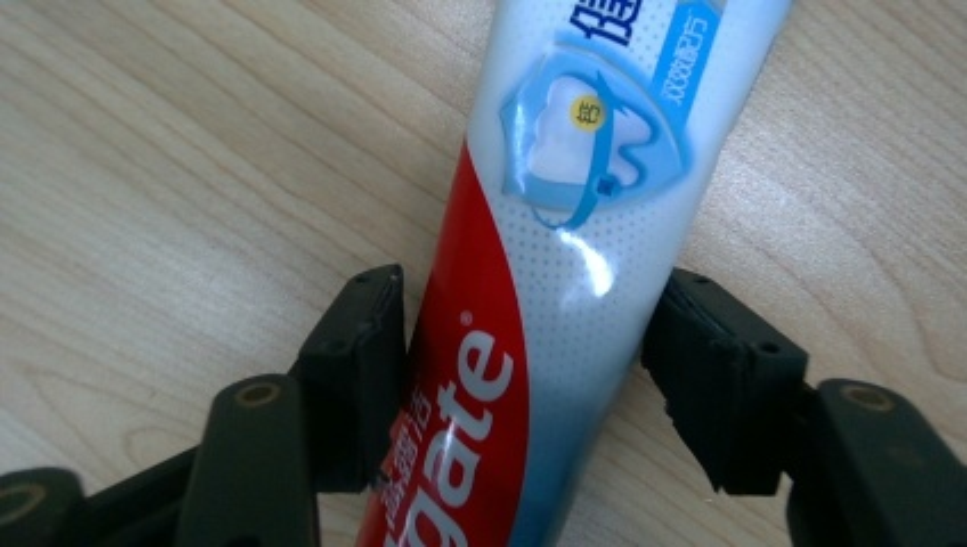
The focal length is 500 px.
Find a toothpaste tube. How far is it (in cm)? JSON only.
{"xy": [616, 80], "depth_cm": 7.8}
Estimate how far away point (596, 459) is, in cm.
11.8
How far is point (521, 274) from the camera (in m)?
0.075
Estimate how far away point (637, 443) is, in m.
0.116
